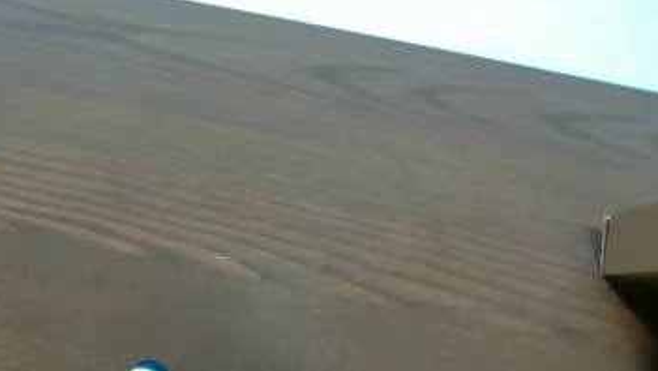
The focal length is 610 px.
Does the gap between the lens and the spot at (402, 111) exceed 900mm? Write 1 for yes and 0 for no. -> 0
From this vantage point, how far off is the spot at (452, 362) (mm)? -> 297mm
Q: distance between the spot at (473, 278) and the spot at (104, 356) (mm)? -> 203mm
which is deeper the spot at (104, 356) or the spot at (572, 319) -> The spot at (572, 319)
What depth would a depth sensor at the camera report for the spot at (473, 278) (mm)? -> 348mm
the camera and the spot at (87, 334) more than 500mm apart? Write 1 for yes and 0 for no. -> 0
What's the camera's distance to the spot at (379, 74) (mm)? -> 534mm
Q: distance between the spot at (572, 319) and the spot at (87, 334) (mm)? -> 254mm
